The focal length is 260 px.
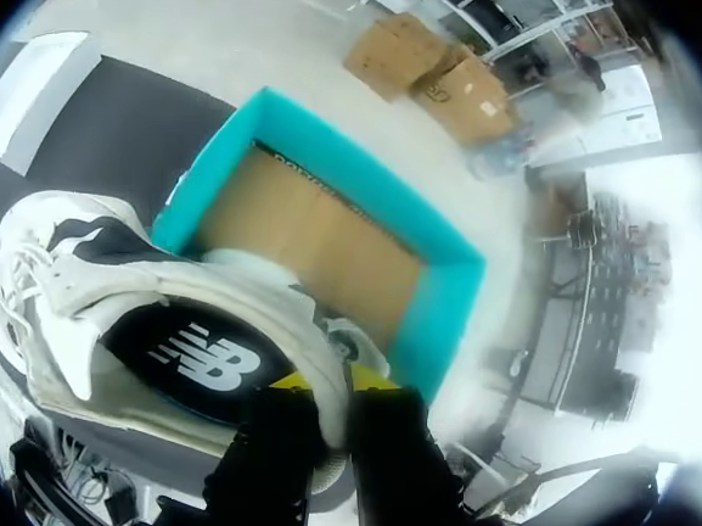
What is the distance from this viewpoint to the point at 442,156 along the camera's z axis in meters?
1.614

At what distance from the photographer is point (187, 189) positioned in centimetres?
21.4

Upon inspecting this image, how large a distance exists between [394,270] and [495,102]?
161.9 cm

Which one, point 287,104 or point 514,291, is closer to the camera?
point 287,104

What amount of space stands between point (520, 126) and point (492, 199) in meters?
0.682

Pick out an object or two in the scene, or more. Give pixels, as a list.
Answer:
- shoe [141,326]

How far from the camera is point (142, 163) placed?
0.285 meters

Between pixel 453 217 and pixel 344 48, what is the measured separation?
4.648 ft

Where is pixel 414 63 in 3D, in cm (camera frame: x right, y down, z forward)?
(37.0, -111.9, 109.7)

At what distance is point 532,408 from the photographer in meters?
1.716

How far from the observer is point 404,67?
1143 mm

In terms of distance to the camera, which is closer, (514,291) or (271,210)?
(271,210)

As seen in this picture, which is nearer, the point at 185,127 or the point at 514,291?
the point at 185,127

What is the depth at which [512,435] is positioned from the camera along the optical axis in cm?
170.8

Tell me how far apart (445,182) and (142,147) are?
169.4cm

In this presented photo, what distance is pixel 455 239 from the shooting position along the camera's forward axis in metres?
0.359

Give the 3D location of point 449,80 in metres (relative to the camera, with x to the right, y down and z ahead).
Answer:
(0.641, -1.157, 1.248)

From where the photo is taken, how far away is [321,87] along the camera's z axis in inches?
49.04
